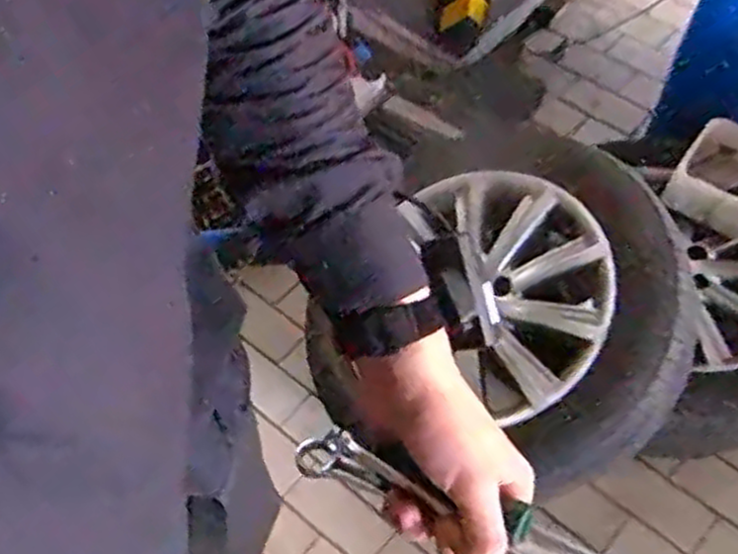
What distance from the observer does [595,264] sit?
1334mm

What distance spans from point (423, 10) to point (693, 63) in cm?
62.4

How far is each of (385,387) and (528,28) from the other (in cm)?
182.6

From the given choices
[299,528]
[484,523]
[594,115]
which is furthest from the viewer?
[594,115]

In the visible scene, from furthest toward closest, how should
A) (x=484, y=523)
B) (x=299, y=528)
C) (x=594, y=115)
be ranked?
1. (x=594, y=115)
2. (x=299, y=528)
3. (x=484, y=523)

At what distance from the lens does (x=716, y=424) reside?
1.528m

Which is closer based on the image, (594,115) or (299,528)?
(299,528)

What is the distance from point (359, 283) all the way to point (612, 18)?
1.987 meters

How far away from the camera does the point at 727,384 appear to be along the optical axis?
1519 millimetres

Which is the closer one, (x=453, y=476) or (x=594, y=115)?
(x=453, y=476)

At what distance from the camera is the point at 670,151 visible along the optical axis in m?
1.748

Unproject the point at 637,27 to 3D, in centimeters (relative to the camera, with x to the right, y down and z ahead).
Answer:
(67.1, -63.4, 218.2)

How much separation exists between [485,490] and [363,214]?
0.545ft

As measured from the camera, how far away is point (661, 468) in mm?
1529

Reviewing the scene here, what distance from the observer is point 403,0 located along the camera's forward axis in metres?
1.973

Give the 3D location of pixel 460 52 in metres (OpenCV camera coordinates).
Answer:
(0.207, -0.541, 2.001)

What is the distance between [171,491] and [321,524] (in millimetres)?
1033

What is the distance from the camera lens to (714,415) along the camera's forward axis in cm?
152.1

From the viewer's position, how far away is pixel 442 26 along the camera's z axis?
196.5cm

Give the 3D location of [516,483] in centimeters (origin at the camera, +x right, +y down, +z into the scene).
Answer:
(8.0, 11.8, 44.9)

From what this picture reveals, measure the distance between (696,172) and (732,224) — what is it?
165 millimetres

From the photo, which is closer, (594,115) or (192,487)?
(192,487)

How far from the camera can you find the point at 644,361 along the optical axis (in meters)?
1.387
